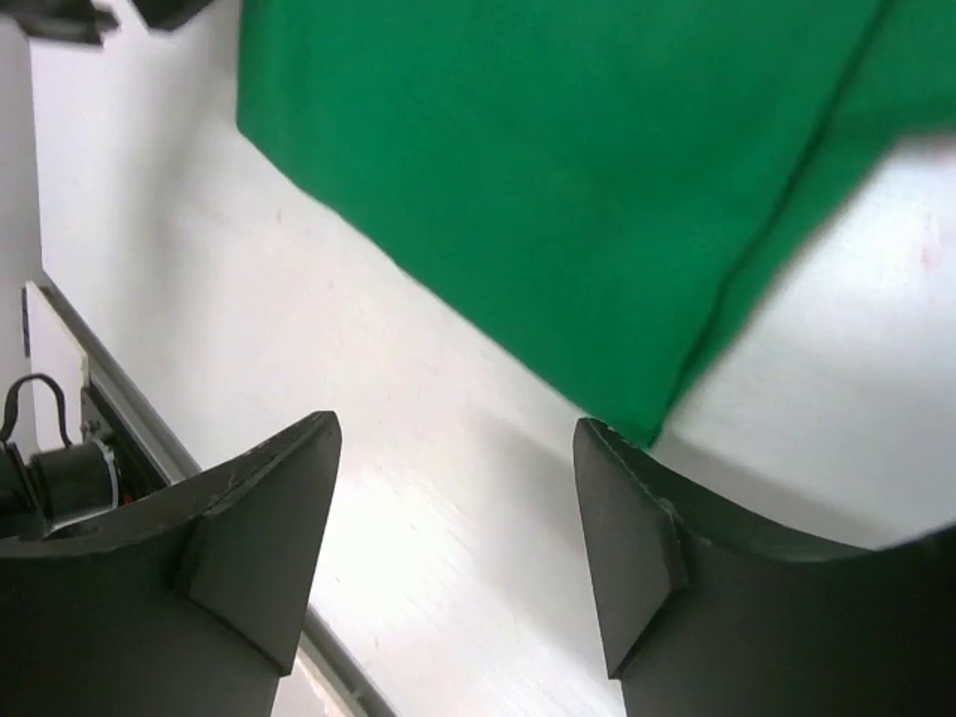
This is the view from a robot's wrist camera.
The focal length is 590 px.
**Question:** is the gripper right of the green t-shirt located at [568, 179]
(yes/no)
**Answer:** No

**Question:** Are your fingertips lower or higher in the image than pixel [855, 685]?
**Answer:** Higher

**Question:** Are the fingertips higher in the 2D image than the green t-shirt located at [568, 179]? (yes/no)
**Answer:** No

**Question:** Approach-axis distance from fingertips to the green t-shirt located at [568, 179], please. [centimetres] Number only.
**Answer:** 7.3

